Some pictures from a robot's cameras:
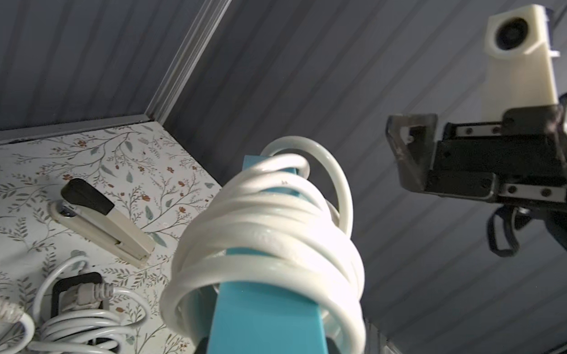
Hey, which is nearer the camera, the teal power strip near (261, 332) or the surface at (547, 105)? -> teal power strip near (261, 332)
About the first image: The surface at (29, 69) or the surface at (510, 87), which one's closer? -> surface at (510, 87)
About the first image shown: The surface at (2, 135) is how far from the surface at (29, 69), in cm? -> 10.2
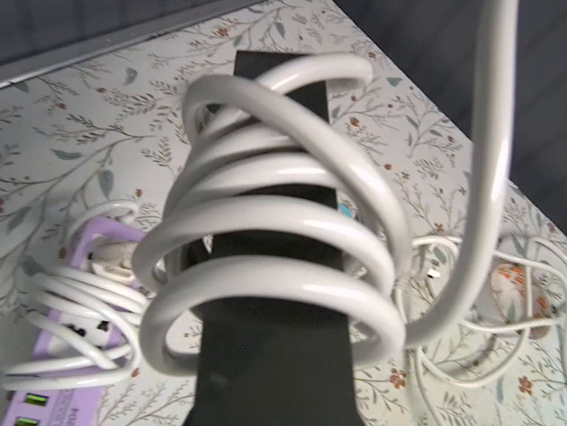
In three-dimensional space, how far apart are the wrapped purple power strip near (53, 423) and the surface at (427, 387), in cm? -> 32.6
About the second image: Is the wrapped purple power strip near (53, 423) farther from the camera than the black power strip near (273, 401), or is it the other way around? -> wrapped purple power strip
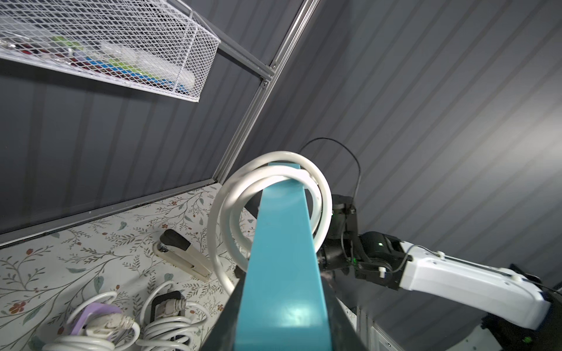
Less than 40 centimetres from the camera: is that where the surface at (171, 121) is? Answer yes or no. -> No.
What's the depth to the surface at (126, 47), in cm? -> 27.4
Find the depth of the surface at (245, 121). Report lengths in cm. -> 76.0
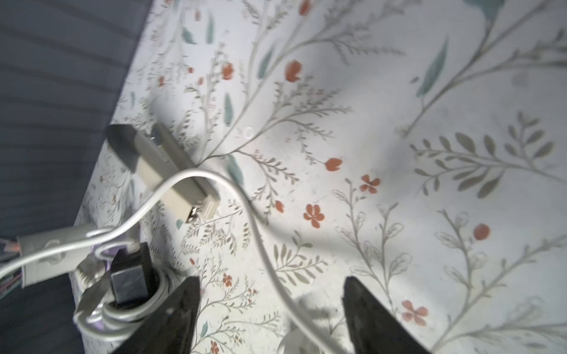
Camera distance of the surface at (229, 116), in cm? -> 19.5
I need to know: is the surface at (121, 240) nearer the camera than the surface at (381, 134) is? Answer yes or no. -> No.
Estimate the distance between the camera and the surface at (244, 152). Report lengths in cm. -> 18.9
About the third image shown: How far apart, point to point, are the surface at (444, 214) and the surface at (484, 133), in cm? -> 22.8
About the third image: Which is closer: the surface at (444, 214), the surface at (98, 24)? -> surface at (98, 24)
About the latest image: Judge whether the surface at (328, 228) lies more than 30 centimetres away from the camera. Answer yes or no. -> No.
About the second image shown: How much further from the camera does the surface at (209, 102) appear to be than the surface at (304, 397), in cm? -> 2.0
